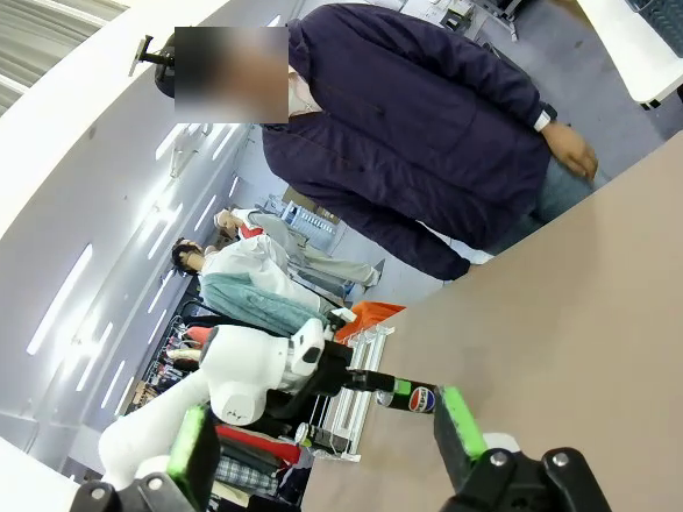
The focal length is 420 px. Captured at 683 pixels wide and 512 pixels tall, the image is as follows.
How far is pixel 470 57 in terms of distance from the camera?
69.9cm

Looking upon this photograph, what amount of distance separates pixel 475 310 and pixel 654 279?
395 millimetres

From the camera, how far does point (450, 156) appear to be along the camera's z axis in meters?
0.77

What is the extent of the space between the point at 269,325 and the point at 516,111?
152.9 cm

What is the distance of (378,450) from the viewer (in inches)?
34.23

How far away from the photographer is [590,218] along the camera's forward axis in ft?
1.97

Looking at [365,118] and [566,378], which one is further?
[365,118]

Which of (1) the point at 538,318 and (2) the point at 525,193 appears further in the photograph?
(2) the point at 525,193

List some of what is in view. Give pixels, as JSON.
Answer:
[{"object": "held can", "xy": [418, 399]}]

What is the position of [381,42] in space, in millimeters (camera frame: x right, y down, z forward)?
(74, -391, 704)

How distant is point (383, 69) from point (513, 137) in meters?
0.28

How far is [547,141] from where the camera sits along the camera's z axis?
755 millimetres

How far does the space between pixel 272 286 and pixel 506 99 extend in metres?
1.51

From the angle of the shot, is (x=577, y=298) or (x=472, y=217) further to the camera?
(x=472, y=217)

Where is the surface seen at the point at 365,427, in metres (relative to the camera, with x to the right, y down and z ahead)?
(0.060, 0.418, 0.968)

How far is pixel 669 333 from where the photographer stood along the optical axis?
38.7cm

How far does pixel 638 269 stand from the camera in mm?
472

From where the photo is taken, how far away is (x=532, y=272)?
0.69 metres
